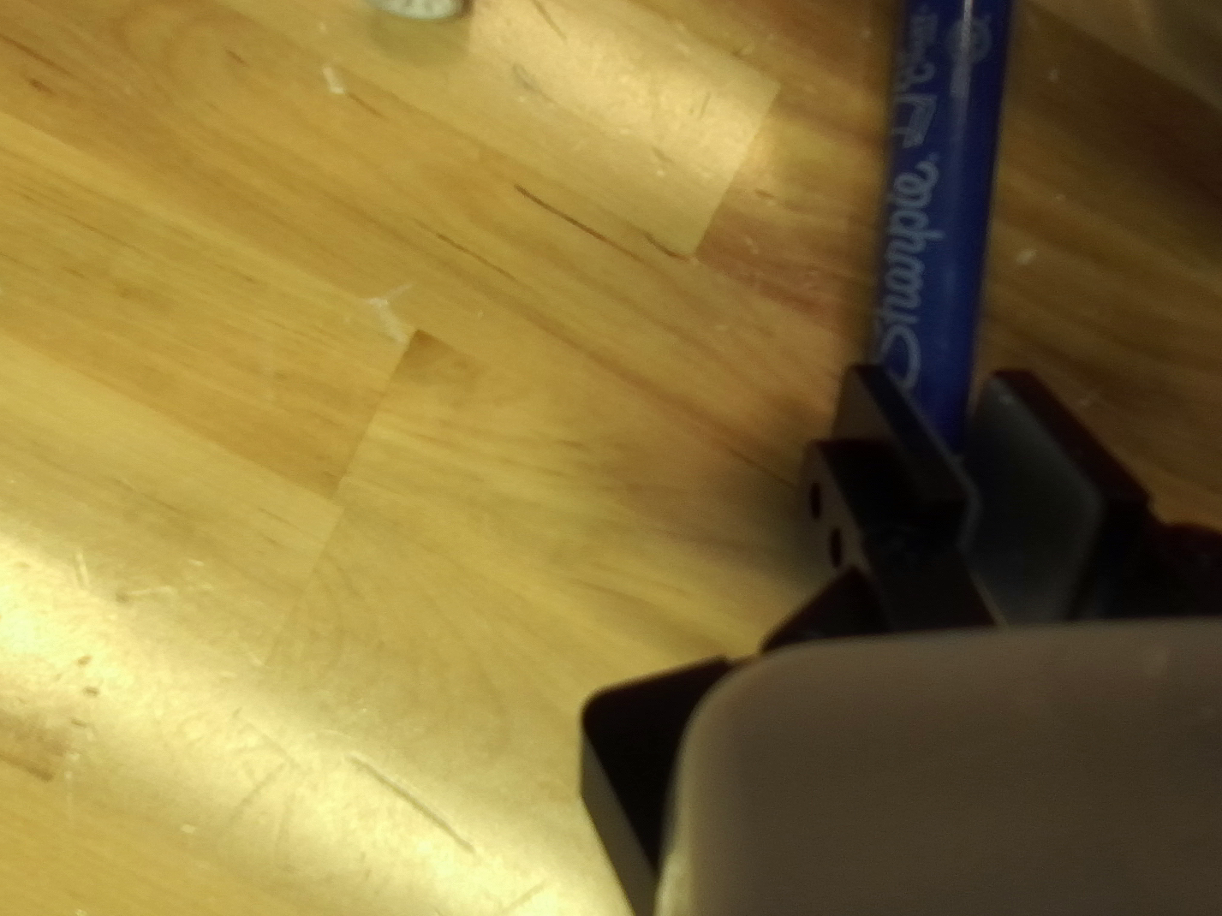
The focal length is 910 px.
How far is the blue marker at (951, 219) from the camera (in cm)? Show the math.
Physical size ≈ 1.7 cm
Edges: (886, 212), (988, 223)
Apparent size = √((988 - 886)² + (223 - 212)²) = 103 px
Depth = focal length · physical size / apparent size = 910 · 1.7 / 103 = 15.0 cm
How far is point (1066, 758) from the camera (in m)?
0.068
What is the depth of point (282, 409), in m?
0.165
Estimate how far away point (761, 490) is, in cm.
16.9
